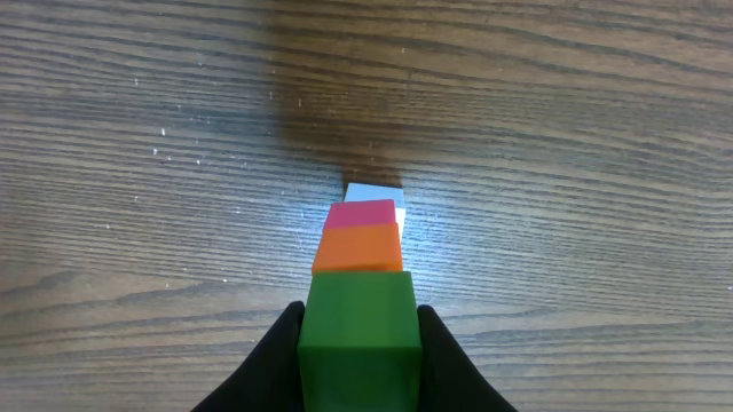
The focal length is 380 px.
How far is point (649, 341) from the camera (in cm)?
20.7
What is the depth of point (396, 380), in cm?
6.7
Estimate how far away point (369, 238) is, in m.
0.118
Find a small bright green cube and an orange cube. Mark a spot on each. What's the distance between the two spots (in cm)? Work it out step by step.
Small bright green cube: at (360, 347), depth ~ 7.7 cm
Orange cube: at (357, 247), depth ~ 11.3 cm
Difference in the image plane ~ 1.7 cm
Depth difference = 11.3 - 7.7 = 3.6 cm
Total distance = sqrt(difference in the image plane**2 + depth difference**2) = sqrt(1.7**2 + 3.6**2) = 4.0 cm
